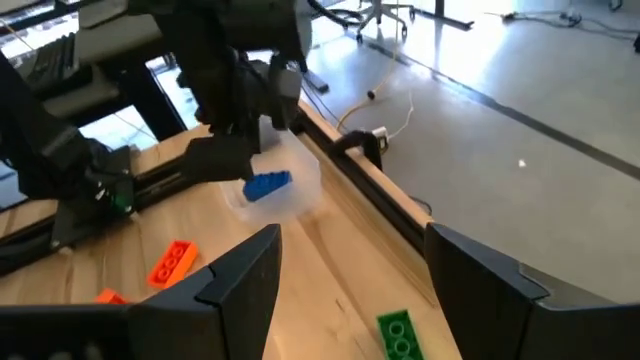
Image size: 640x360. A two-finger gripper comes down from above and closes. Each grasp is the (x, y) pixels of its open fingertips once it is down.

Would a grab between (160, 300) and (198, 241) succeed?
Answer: Yes

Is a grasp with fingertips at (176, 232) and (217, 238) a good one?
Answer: No

